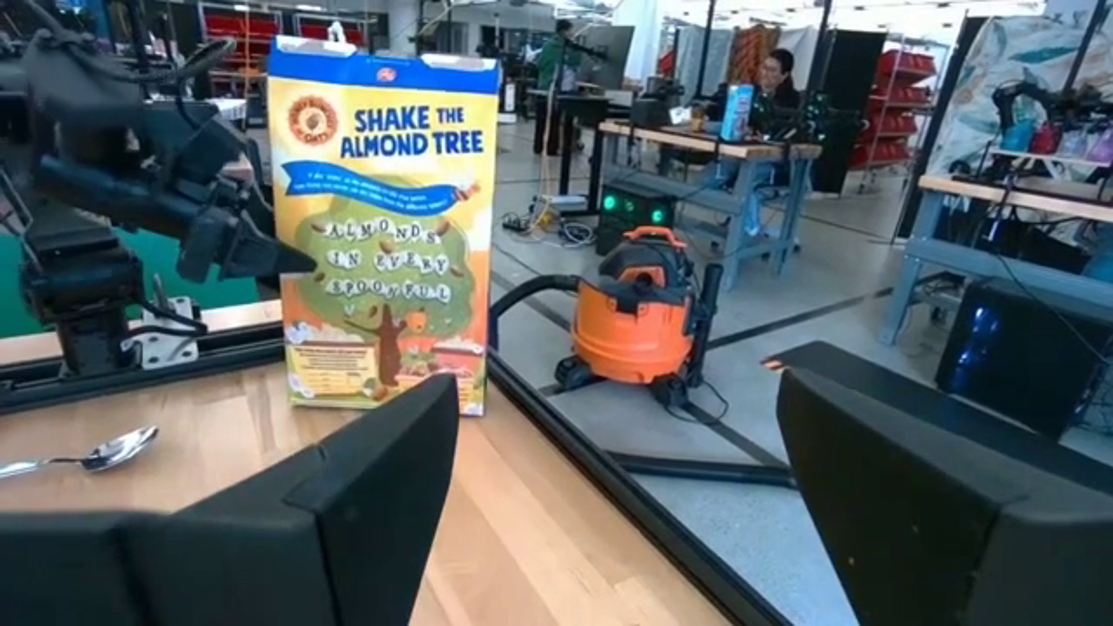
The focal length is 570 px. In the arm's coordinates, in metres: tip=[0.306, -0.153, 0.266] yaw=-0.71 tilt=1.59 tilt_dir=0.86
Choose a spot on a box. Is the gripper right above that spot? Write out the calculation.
Box: pixel (385, 120)
Spot straight below the gripper: below the picture
Offset right in the picture ~ -0.153 m
Offset up in the picture ~ 0.400 m
Picture right, in the arm's axes = (cos(yaw), sin(yaw)) = (cos(-0.71), sin(-0.71)) = (0.758, -0.652)
Picture up, in the arm's axes = (-sin(yaw), cos(yaw)) = (0.652, 0.758)
Move = offset right * picture right + offset up * picture up = -0.153 * (0.758, -0.652) + 0.400 * (0.652, 0.758) = (0.145, 0.403) m
Goal = tip + move = (0.306, -0.153) + (0.145, 0.403) = (0.451, 0.250) m
Length of the move = sqrt(0.145**2 + 0.403**2) = 0.428 m
Lined up (within 0.02 m)? 0.428 >= 0.02, so no
